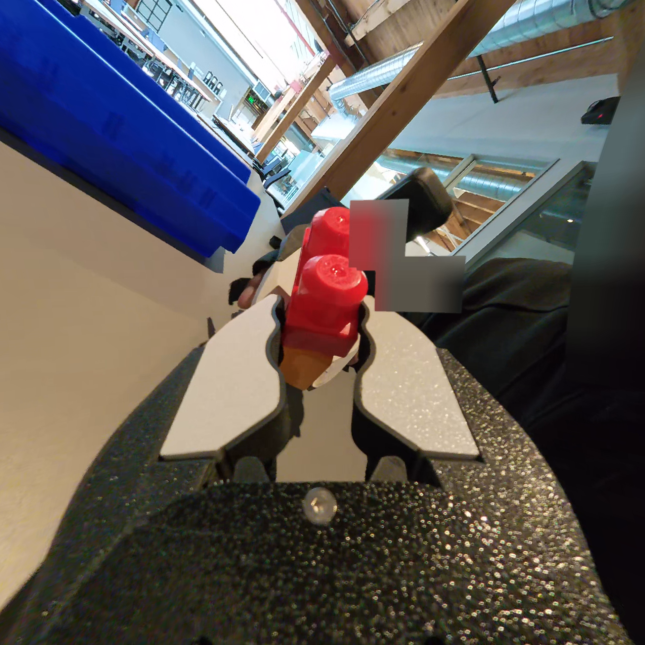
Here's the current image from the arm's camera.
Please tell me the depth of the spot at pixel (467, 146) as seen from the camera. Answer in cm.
293.0 centimetres.
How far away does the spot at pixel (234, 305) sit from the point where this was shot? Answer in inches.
12.2 inches.
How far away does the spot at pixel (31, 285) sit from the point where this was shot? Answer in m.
0.155 metres.
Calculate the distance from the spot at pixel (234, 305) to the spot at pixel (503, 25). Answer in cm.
278.7 centimetres.
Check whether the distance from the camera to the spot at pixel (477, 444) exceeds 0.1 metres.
No.
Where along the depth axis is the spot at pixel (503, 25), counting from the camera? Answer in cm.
180.0 centimetres.
